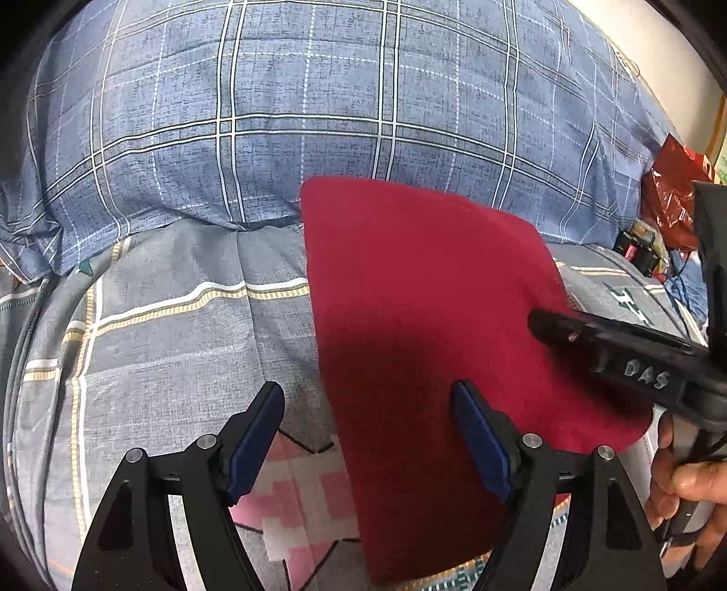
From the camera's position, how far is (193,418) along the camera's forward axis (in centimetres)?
13.4

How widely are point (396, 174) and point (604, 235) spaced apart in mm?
428

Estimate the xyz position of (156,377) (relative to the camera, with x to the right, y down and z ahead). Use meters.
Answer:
(-0.135, 0.044, 0.143)

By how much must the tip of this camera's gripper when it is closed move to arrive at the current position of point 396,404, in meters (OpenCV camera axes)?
(0.014, 0.006, -0.013)

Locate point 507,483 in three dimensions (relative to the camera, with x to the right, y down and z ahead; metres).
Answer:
(0.040, 0.049, 0.062)

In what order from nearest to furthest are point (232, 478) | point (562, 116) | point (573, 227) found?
point (232, 478)
point (562, 116)
point (573, 227)

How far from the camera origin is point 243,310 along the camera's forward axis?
0.605ft

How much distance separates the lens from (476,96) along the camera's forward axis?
23.1cm

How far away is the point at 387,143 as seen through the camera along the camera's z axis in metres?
0.244

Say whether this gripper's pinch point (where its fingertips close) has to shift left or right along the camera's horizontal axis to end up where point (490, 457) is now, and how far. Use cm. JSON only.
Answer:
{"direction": "right", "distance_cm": 4.0}

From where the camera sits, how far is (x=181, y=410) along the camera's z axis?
13.5 centimetres

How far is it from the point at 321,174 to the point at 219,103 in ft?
0.416

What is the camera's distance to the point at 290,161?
0.765ft

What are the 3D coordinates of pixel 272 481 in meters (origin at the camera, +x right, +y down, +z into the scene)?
(-0.044, 0.082, 0.112)

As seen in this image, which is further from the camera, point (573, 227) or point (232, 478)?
point (573, 227)

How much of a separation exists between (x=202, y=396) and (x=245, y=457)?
0.307 feet

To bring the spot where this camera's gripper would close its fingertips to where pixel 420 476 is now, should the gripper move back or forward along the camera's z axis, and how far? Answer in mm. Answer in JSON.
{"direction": "back", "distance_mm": 30}

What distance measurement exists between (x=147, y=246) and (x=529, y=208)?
0.448 m

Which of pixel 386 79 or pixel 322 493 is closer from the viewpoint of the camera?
pixel 322 493

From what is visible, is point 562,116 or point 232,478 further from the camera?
point 562,116

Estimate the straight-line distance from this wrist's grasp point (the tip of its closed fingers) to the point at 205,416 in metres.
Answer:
0.095

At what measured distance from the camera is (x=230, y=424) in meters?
0.081

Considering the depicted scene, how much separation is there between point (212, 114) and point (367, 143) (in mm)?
152

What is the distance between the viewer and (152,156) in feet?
0.597

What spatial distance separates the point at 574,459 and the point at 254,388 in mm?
158

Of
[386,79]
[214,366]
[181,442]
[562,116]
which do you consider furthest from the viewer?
[562,116]

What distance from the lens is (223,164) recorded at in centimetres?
21.4
